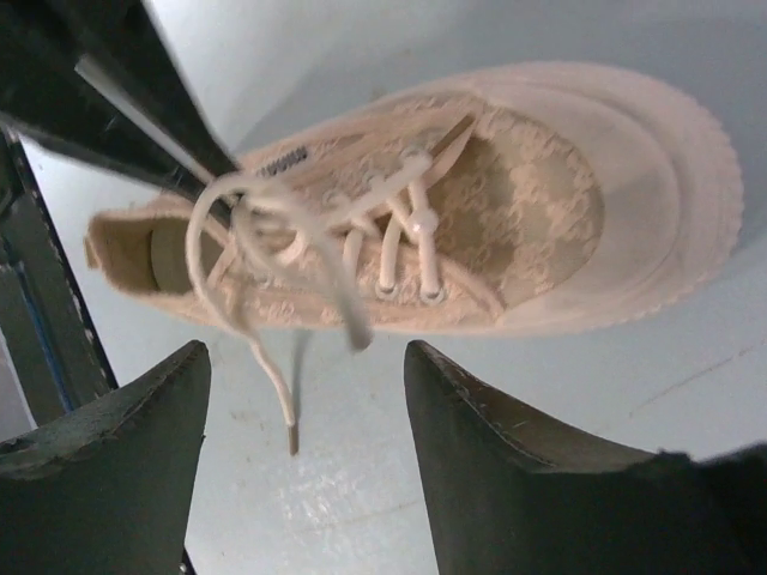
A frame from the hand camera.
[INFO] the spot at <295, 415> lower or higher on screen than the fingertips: lower
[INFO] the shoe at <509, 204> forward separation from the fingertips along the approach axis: 0.05 meters
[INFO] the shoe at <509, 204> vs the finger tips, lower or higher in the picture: higher
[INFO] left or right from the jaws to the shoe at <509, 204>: right
